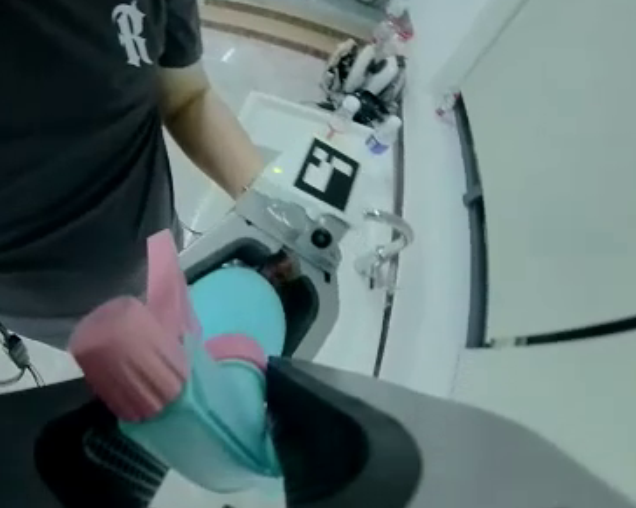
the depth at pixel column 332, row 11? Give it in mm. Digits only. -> 2326
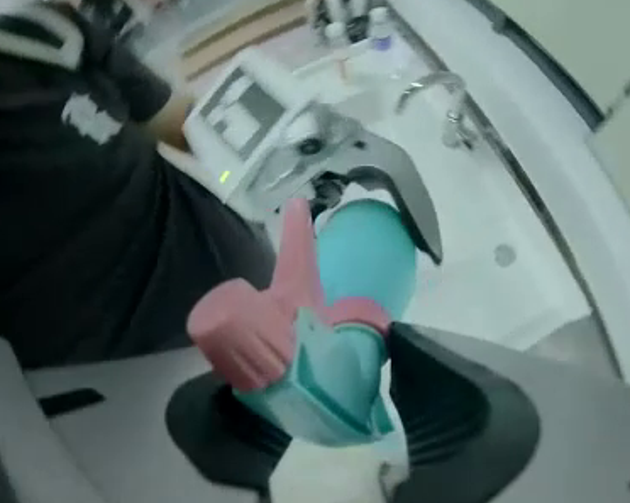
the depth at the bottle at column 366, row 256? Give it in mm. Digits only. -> 146
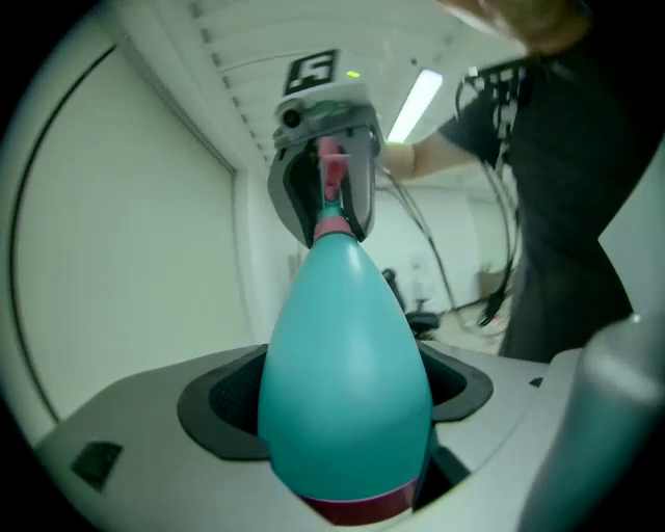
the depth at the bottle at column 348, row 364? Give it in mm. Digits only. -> 59
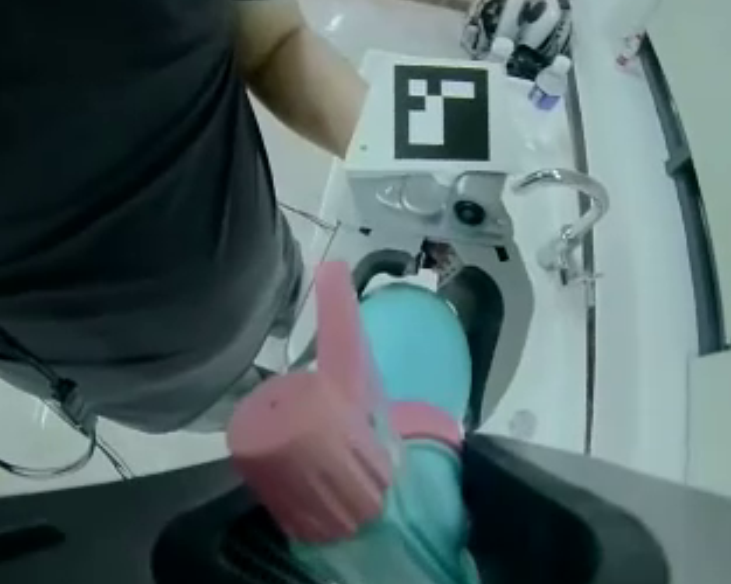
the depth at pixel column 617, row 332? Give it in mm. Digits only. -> 1154
